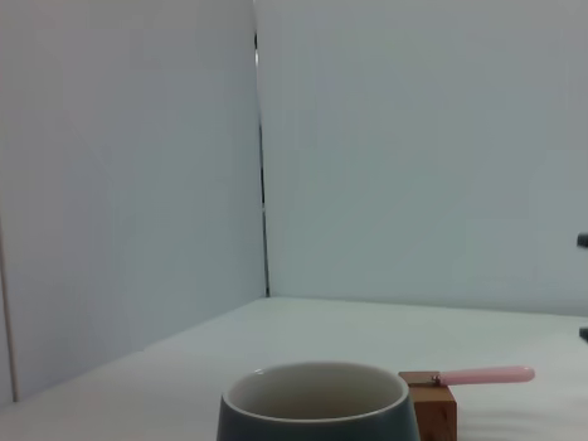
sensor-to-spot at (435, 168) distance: 832 mm
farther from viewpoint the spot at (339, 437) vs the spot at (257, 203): the spot at (257, 203)
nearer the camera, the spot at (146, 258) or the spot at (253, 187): the spot at (146, 258)
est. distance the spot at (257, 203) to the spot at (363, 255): 141 mm
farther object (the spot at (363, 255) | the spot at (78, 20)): the spot at (363, 255)
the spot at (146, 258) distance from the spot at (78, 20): 222 mm
